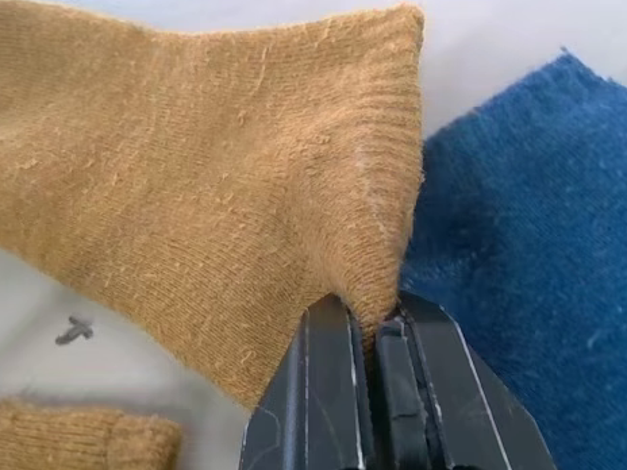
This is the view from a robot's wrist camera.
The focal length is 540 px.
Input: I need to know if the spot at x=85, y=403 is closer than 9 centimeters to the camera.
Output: No
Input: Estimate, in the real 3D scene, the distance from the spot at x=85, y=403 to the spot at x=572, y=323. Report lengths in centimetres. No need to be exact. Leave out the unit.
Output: 10
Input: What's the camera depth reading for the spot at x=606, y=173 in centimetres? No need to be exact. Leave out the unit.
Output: 11
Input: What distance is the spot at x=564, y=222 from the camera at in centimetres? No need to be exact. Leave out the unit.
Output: 10
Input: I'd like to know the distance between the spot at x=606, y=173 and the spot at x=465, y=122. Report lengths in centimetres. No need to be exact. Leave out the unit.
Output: 3
